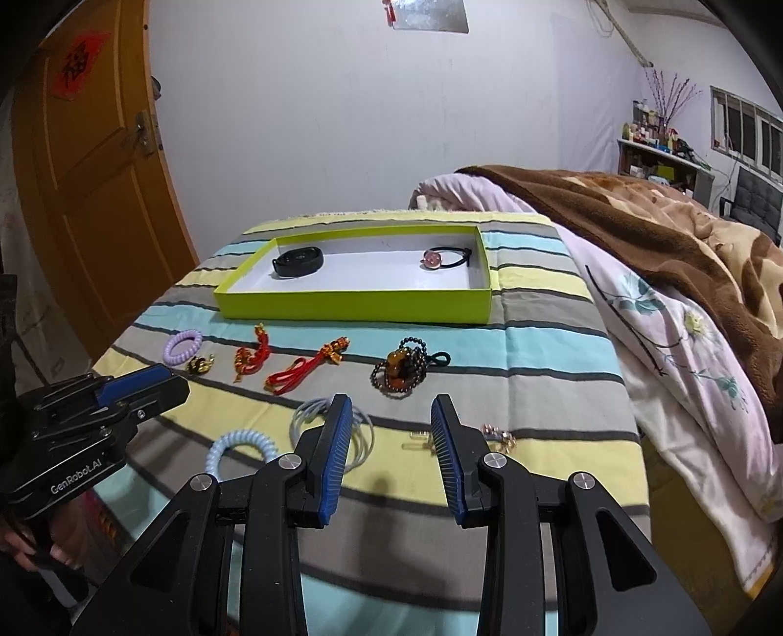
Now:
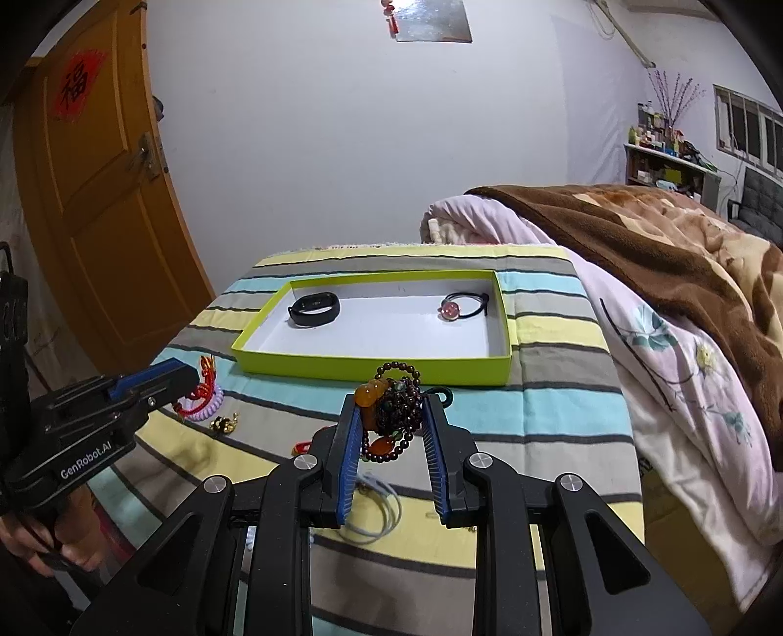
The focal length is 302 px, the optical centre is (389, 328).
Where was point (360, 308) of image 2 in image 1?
[344, 261]
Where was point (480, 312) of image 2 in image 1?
[462, 263]
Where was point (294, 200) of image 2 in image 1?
[285, 181]
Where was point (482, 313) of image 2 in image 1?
[464, 264]
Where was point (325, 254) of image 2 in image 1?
[313, 220]
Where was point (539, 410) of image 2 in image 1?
[522, 346]
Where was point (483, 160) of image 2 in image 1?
[474, 147]
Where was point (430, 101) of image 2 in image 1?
[424, 88]
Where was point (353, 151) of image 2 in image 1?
[345, 134]
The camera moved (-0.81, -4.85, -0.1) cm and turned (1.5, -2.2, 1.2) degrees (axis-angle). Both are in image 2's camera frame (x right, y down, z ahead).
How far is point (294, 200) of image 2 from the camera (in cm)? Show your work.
In image 1: (285, 181)
Lens distortion: too large to triangulate
Depth ≈ 124.1 cm
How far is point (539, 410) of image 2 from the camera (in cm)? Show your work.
In image 1: (522, 346)
Lens distortion: too large to triangulate
Depth ≈ 21.4 cm
